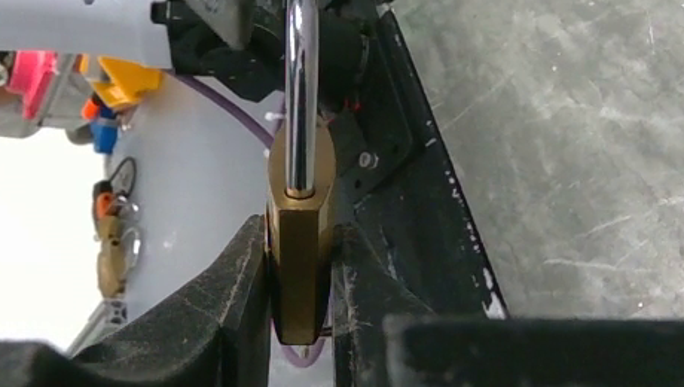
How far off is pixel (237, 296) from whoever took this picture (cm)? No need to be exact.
Around 10 centimeters.

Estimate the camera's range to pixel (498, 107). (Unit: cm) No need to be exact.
I'd say 36 centimeters.

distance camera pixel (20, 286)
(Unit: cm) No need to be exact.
Its depth is about 207 centimeters.

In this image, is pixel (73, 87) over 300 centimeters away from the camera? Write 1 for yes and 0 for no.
0

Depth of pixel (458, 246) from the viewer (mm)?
Somewhere near 363 millimeters.

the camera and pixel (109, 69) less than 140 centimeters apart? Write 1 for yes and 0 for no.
1

